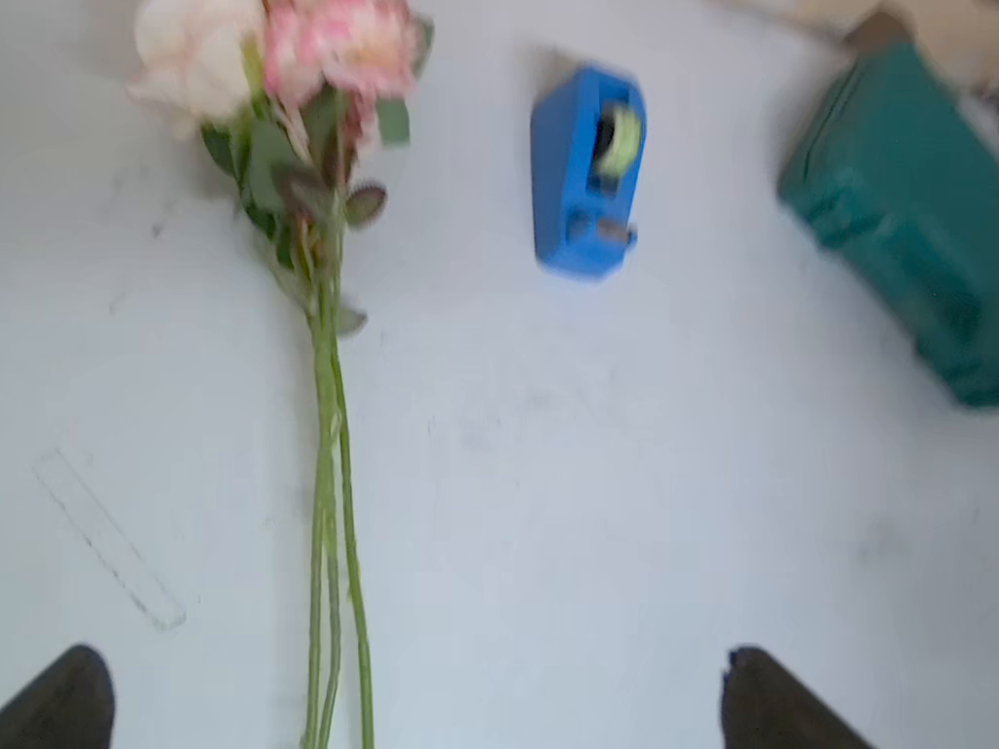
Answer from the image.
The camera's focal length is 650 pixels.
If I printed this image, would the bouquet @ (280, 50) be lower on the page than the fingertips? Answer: no
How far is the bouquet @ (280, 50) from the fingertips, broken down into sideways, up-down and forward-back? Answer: 6.1 centimetres to the left, then 5.5 centimetres up, then 25.0 centimetres forward
